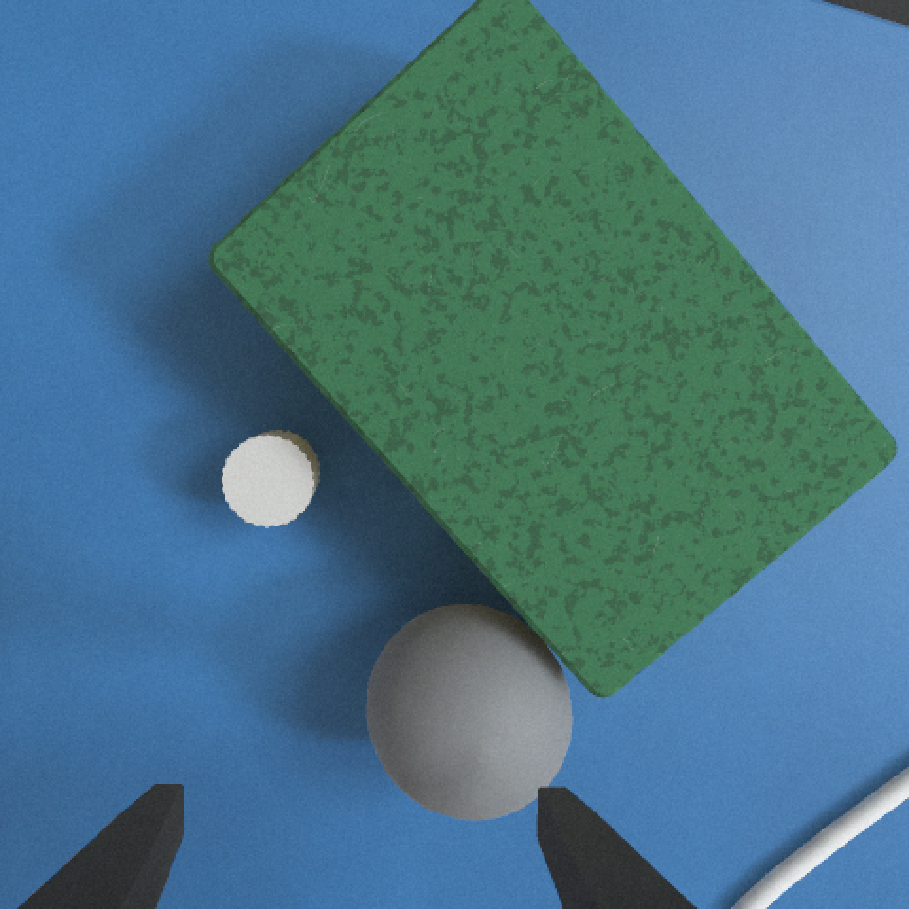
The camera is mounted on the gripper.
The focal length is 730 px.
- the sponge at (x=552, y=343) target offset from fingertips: right: 32mm, up: 71mm, forward: 21mm
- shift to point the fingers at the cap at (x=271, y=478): left: 18mm, up: 45mm
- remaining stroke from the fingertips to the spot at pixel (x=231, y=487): 38mm
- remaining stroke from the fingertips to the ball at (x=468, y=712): 17mm
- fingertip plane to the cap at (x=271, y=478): 38mm
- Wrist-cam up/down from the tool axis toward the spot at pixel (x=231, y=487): up
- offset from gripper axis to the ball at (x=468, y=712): right: 19mm, up: 7mm
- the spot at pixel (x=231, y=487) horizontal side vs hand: left
